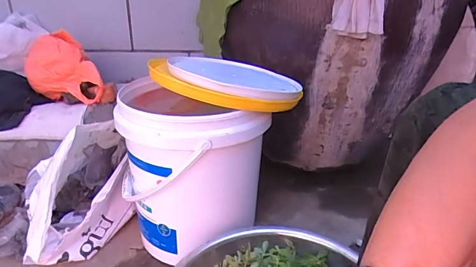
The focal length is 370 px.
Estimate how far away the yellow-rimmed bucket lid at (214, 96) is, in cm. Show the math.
Opposite edges: (148, 72), (294, 107)
Actual size: about 29.2 cm
Apparent size = sqrt((294 - 148)^2 + (107 - 72)^2) = 150 px
Depth = focal length * actual size / apparent size = 370 * 29.2 / 150 = 72.0 cm
